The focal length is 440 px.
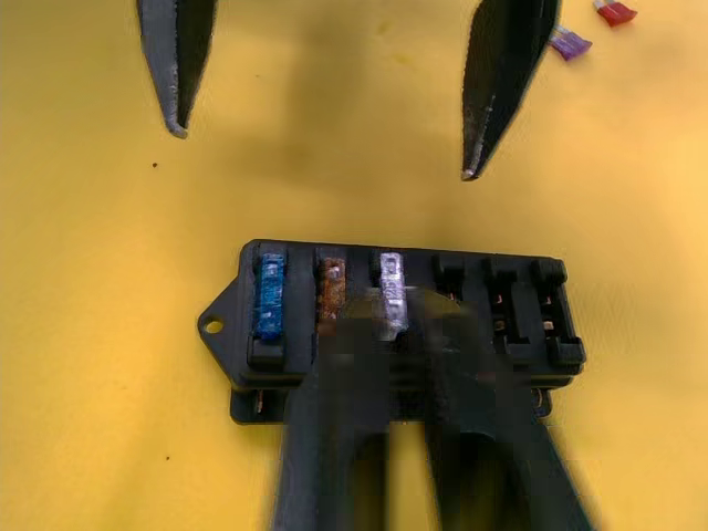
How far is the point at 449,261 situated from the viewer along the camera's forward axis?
0.12 m

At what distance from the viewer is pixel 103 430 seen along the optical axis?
0.11 m

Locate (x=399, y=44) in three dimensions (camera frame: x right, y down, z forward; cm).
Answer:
(2.1, -9.7, 19.3)

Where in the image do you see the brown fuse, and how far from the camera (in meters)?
[329,291], 0.111 meters

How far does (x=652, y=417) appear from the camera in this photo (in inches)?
5.54

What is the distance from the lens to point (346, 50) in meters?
0.18

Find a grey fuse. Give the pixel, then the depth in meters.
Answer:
(393, 305), 0.098 meters

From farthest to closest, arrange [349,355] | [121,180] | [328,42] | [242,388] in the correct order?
[328,42] → [121,180] → [242,388] → [349,355]

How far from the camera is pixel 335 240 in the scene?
0.471 ft

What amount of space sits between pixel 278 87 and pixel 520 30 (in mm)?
96

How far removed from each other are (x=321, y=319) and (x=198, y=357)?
39 millimetres

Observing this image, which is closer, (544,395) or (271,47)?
(544,395)

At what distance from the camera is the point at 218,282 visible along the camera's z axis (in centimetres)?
13.0

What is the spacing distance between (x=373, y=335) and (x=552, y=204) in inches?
4.86

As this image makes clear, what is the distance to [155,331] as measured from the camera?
121 mm

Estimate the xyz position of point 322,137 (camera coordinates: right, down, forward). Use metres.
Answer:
(-0.011, -0.046, 0.162)

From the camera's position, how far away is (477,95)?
114 mm

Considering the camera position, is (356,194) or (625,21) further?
(625,21)

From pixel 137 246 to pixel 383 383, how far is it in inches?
3.80
